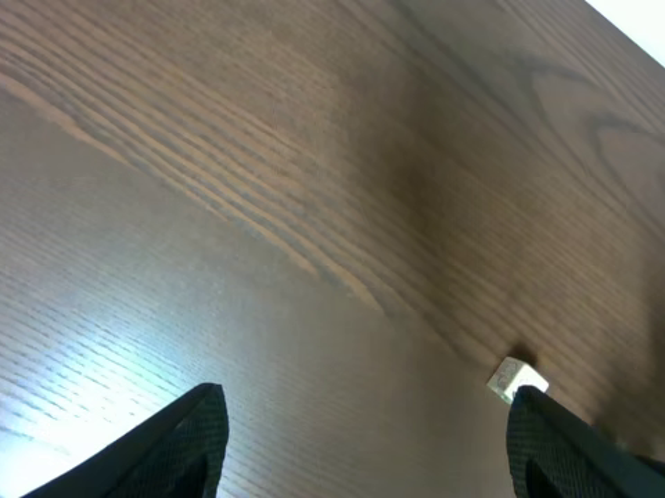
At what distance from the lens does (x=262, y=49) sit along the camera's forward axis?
353 millimetres

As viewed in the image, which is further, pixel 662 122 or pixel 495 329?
pixel 662 122

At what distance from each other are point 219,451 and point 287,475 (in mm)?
281

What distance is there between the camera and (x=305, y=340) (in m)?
0.351

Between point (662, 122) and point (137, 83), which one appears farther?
point (662, 122)

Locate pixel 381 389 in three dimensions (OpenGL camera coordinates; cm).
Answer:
(4.0, -11.3, -36.0)

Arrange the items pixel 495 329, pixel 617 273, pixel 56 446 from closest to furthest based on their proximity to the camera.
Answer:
pixel 56 446 → pixel 495 329 → pixel 617 273

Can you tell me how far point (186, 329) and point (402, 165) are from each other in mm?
211

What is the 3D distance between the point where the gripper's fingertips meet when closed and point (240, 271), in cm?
26.0

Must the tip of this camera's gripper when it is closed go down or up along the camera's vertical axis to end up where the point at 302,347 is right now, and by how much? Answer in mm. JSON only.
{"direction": "down", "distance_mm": 43}

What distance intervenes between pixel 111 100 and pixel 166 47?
0.056 metres

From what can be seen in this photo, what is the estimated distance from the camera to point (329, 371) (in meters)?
0.353

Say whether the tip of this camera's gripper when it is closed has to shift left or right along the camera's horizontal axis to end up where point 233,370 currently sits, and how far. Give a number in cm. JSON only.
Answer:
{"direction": "left", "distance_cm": 7.9}

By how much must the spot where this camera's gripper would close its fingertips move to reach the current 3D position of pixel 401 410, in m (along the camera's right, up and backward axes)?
(0.050, -0.098, -0.267)

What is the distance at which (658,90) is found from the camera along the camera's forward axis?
42.3 centimetres

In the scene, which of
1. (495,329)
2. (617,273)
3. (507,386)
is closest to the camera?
(507,386)

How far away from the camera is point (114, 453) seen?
2.60 inches

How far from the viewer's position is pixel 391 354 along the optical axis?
1.188 ft

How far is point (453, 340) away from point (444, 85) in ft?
0.717

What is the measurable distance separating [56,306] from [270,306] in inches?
5.74

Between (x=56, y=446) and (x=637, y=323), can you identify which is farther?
(x=637, y=323)

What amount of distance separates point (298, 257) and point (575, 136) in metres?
0.281

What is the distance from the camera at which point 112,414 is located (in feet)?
1.068

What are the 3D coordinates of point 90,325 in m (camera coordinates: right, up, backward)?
(-0.168, -0.054, -0.325)

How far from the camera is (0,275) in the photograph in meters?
0.316

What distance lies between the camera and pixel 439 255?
1.223 feet

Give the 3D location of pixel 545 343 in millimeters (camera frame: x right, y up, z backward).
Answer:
(190, -85, -388)
